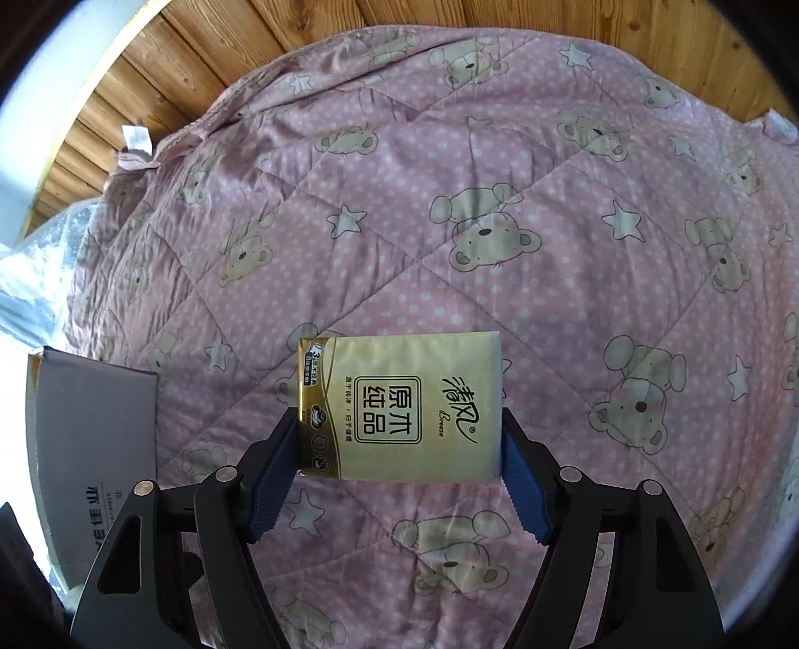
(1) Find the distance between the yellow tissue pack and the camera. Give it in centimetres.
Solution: 9.7 cm.
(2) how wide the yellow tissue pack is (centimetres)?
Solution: 5.0 cm.
